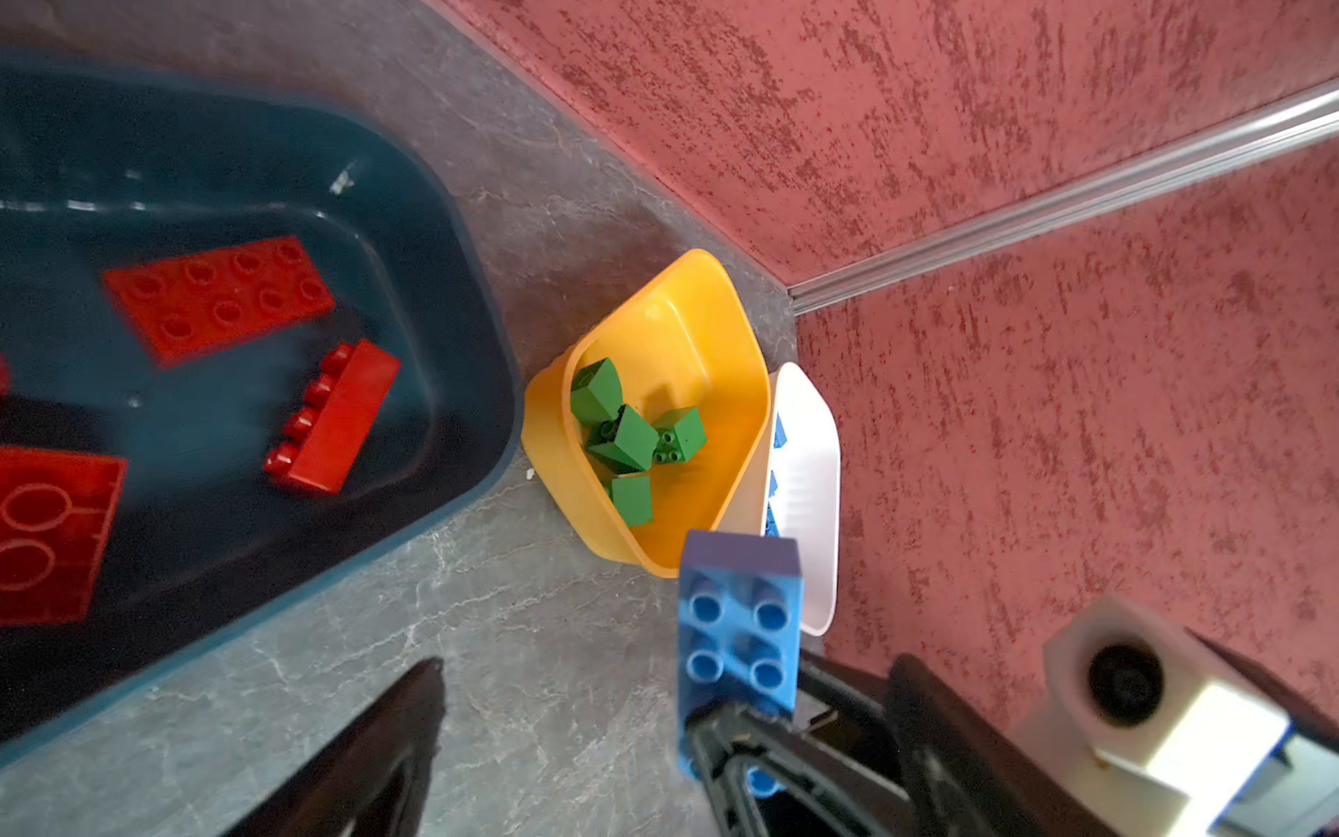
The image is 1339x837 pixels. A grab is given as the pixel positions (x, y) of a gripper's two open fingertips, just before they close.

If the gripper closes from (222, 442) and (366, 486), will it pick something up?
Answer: No

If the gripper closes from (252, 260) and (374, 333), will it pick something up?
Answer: No

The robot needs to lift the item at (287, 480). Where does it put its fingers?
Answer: [[266, 392], [377, 442]]

